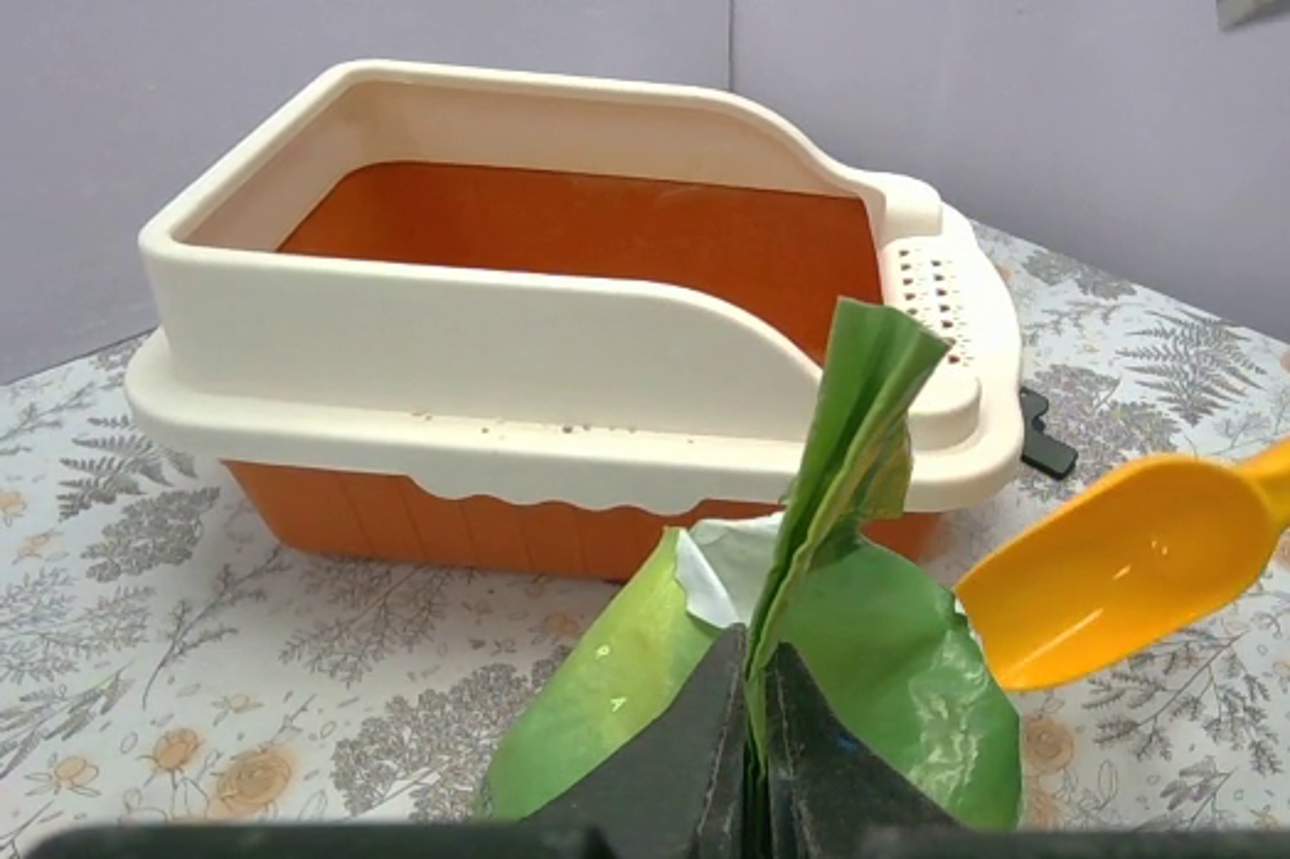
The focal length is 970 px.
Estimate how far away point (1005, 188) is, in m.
0.839
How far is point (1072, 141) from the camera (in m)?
0.784
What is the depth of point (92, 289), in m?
0.607
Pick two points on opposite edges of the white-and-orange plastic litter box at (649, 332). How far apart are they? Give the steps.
Physical size ≈ 35.8 cm
Endpoints: (154, 290), (1017, 364)
Apparent size = √((1017 − 154)² + (364 − 290)²) = 866 px
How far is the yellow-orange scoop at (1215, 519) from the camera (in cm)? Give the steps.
Physical size ≈ 5.1 cm
Endpoints: (1182, 456), (1249, 585)
Apparent size = √((1249 − 1182)² + (585 − 456)²) = 145 px
Distance from the camera = focal length × physical size ÷ apparent size = 970 × 5.1 ÷ 145 = 34.1 cm
